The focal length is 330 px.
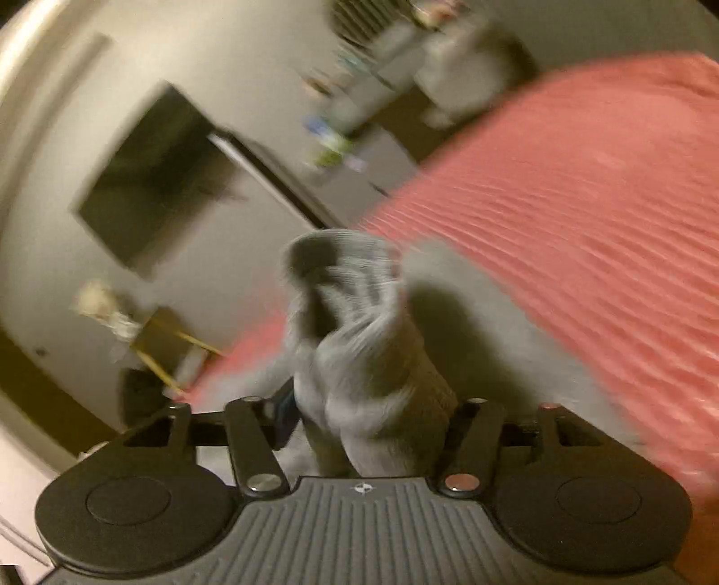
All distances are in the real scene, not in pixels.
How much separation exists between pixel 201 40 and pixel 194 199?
918 millimetres

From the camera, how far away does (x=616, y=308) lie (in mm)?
163

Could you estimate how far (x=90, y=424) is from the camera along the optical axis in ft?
6.786

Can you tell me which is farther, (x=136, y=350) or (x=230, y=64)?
(x=136, y=350)

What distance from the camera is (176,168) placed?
4.808ft

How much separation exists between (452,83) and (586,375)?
1248 mm

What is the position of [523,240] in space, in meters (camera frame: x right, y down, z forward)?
(0.135, -0.057, 0.262)

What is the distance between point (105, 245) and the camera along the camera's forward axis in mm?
1533

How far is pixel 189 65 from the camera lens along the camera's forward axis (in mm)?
1221

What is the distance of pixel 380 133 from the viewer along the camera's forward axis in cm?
124.8

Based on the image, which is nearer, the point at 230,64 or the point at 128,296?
the point at 230,64

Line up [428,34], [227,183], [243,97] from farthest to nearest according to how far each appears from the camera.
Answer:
[227,183] → [243,97] → [428,34]

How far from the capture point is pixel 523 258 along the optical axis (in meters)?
0.249

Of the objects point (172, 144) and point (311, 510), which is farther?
point (172, 144)

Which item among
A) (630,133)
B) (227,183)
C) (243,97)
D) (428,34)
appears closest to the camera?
(630,133)

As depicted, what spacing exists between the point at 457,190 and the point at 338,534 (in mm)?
424

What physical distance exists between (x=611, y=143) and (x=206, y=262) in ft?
6.480

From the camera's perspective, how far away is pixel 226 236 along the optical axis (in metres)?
1.772

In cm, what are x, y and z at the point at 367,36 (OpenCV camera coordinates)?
(0.6, -137.6, 130.1)

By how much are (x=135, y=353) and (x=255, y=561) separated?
2505 millimetres

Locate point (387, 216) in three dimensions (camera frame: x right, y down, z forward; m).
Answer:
(0.032, -0.138, 0.503)

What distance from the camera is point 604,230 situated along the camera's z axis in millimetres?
202

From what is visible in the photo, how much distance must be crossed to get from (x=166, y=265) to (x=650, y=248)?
84.31 inches
